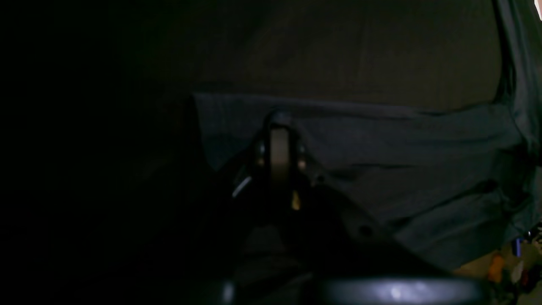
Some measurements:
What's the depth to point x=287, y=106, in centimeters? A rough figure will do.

21

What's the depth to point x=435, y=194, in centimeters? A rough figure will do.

30

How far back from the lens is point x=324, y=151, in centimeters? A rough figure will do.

22

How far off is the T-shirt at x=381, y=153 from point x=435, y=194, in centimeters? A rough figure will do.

11

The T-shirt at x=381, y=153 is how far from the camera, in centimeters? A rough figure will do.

26

